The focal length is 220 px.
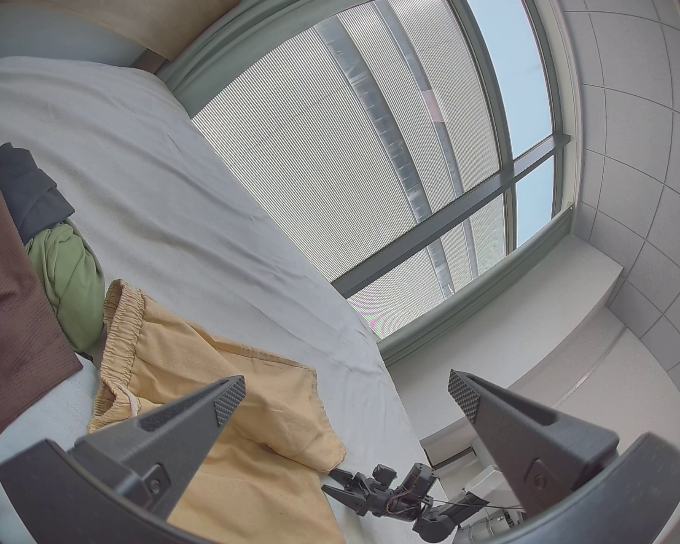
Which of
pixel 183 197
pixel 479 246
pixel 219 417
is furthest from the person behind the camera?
pixel 479 246

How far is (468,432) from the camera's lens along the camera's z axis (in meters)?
1.659

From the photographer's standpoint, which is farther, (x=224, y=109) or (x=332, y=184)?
(x=332, y=184)

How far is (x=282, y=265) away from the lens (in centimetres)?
80.3

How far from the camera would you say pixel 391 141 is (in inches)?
44.21

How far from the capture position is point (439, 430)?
1537mm

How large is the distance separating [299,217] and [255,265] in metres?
0.713

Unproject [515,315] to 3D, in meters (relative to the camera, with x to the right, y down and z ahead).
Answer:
(1.727, 0.433, 1.769)

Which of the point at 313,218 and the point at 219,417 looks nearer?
the point at 219,417

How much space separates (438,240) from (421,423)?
1591 millimetres

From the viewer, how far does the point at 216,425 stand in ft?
0.216

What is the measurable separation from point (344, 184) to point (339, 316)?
0.738m

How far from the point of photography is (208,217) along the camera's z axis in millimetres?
496

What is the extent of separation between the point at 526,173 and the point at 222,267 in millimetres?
2130

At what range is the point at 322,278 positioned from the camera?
126.1 cm

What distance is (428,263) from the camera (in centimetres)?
162.8

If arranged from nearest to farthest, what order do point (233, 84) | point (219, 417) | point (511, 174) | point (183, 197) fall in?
point (219, 417)
point (183, 197)
point (233, 84)
point (511, 174)

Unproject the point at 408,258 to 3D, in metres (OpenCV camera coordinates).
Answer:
(0.483, -0.096, 1.495)

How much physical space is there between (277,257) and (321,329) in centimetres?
31.2

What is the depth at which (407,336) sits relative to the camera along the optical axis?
6.046 ft

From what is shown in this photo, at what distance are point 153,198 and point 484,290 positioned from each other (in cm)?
228.4

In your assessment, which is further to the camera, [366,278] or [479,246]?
[479,246]

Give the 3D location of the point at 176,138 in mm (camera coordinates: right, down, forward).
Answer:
(-509, -410, 510)
